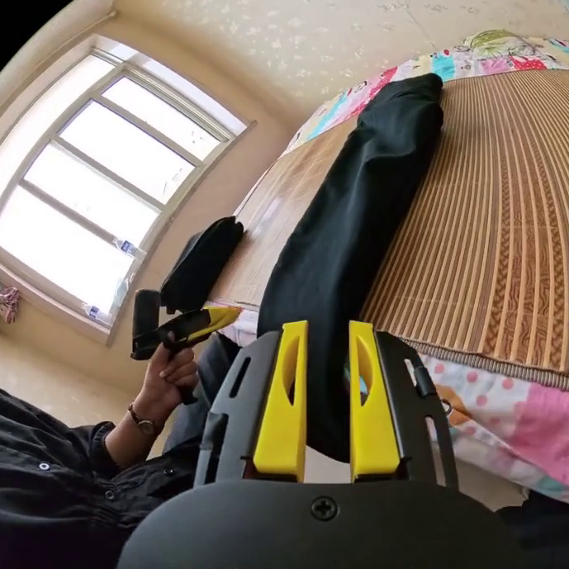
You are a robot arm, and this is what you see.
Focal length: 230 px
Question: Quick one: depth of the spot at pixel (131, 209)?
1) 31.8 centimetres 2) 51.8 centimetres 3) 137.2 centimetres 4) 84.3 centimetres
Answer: 3

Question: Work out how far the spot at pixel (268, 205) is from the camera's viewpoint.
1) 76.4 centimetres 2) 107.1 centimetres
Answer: 1

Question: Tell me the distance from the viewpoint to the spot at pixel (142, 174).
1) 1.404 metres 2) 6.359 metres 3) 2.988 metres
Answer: 1

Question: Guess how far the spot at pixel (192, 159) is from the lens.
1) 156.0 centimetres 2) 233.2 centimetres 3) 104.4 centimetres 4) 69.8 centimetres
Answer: 1

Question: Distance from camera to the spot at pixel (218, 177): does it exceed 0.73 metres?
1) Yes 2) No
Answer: 1

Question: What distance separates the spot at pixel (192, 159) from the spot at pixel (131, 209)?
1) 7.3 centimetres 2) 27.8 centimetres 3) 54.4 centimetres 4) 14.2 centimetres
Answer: 3

